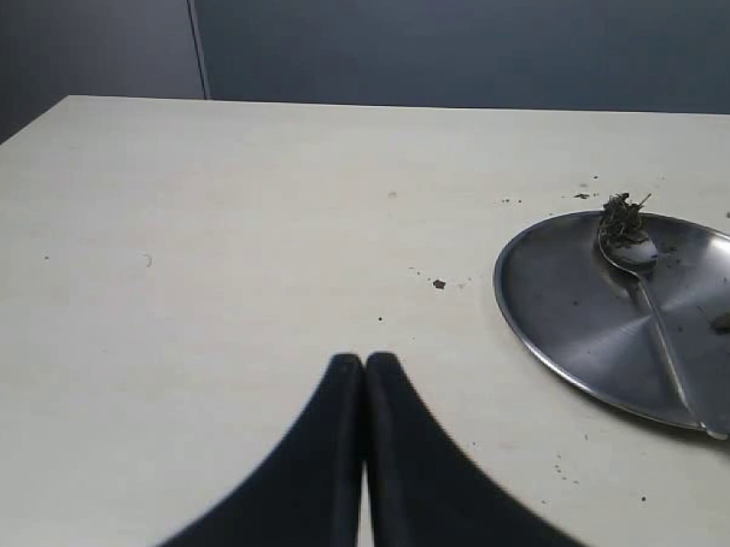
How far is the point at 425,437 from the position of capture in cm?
8.6

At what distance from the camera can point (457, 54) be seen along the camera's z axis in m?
0.891

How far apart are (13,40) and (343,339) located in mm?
914

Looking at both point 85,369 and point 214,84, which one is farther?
point 214,84

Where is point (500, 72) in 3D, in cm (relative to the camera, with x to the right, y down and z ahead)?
(20.6, -30.6, 89.6)

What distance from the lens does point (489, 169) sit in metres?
0.548

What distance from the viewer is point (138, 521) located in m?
0.280

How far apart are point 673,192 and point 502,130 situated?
17.6 centimetres

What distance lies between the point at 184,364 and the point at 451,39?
2.312 ft

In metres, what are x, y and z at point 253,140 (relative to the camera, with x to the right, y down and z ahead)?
(-0.113, -0.136, 0.598)

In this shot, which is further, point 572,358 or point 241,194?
point 241,194

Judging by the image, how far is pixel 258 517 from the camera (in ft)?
0.216

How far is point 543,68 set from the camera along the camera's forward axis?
881mm

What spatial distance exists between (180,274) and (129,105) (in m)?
0.343

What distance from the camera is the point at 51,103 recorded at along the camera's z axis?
1.020 meters

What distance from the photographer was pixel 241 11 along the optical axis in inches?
35.88

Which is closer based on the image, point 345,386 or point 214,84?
point 345,386

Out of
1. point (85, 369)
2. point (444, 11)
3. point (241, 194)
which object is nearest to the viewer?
point (85, 369)

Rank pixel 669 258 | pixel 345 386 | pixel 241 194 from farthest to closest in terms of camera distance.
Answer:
pixel 241 194
pixel 669 258
pixel 345 386

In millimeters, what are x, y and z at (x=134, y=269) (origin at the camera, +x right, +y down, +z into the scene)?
(-166, -3, 428)

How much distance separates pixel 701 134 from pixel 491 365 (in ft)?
1.350

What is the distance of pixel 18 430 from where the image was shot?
12.53 inches

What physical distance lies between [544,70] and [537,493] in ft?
2.439
